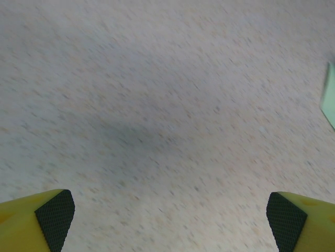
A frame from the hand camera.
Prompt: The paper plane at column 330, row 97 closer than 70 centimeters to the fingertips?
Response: yes

